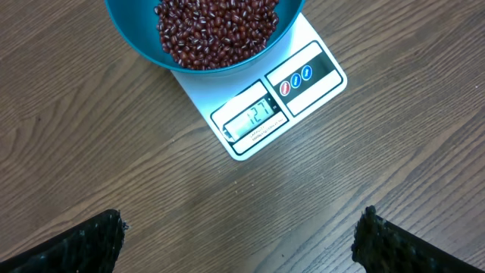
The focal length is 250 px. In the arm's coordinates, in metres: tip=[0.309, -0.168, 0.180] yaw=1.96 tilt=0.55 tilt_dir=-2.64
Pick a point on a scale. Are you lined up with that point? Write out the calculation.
Scale: pixel (314, 72)
Going straight down, the gripper lands at: (254, 181)
Gap right in the picture ~ 0.065 m
Gap up in the picture ~ 0.118 m
Picture right, in the arm's axes = (cos(yaw), sin(yaw)) = (cos(1.96), sin(1.96)) = (-0.379, 0.925)
Picture up, in the arm's axes = (-sin(yaw), cos(yaw)) = (-0.925, -0.379)
Move = gap right * picture right + gap up * picture up = 0.065 * (-0.379, 0.925) + 0.118 * (-0.925, -0.379) = (-0.134, 0.015) m
New position = tip + move = (0.309, -0.168) + (-0.134, 0.015) = (0.175, -0.153) m
Distance to move = sqrt((-0.134)**2 + 0.015**2) = 0.135 m
Lined up (within 0.02 m)? 0.135 >= 0.02, so no
